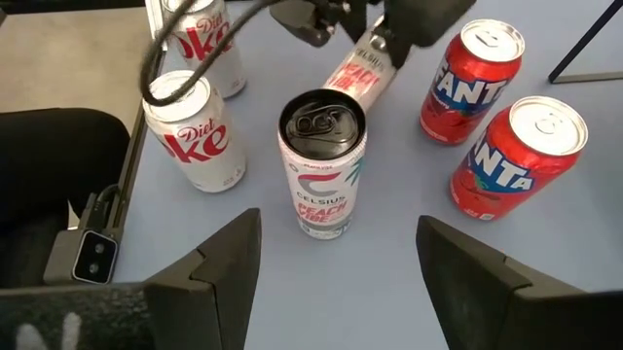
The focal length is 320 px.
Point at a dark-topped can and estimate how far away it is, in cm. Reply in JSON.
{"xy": [323, 134], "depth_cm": 19.4}
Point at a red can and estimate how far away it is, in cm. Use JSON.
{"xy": [527, 149], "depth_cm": 22.4}
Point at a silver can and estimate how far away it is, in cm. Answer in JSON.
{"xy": [201, 28], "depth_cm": 31.7}
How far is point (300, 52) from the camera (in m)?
0.448
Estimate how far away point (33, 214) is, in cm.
50.5
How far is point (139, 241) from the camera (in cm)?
32.5
